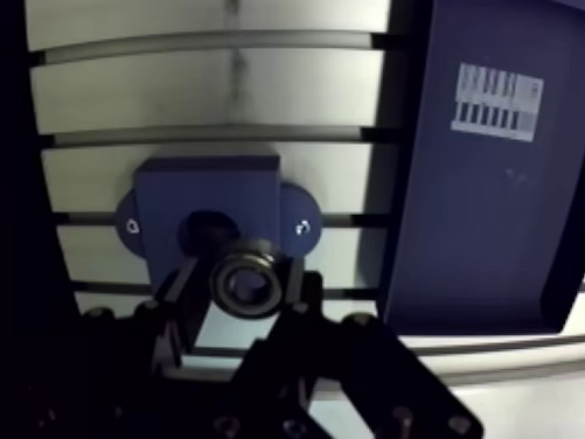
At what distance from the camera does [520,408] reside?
1.007ft

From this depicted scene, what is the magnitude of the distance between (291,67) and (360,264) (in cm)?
12.0

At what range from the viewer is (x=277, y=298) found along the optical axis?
178mm

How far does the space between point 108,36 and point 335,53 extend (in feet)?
0.395

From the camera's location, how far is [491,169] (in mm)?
229

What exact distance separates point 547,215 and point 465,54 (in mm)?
111

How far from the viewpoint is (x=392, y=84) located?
21.8 cm

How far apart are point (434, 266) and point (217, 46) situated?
0.575ft

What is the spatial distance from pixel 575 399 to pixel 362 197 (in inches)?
10.61

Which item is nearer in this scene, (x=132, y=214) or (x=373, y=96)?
(x=373, y=96)

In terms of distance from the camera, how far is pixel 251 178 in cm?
21.7

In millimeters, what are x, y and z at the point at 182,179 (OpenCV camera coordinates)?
(-55, -20, 218)

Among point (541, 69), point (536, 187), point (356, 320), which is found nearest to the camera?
point (356, 320)

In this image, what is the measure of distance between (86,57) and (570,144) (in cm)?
27.7

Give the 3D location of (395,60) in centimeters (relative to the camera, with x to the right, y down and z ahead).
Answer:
(5.1, -8.1, 21.3)

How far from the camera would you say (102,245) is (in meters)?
0.263

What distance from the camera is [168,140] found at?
0.238 meters

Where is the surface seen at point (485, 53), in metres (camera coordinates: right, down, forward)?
(0.097, -0.086, 0.202)

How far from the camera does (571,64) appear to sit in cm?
20.0

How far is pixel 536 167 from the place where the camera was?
22.6 cm

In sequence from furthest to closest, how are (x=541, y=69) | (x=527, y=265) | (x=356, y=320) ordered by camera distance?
(x=527, y=265) → (x=541, y=69) → (x=356, y=320)

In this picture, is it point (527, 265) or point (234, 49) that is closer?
point (234, 49)

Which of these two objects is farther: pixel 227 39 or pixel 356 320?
pixel 227 39
